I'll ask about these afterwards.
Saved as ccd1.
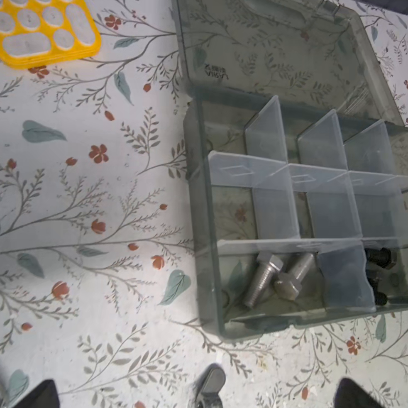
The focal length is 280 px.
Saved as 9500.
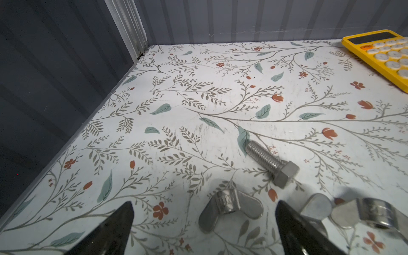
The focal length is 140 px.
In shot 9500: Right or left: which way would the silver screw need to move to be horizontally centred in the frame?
left
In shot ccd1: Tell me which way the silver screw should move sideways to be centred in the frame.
left
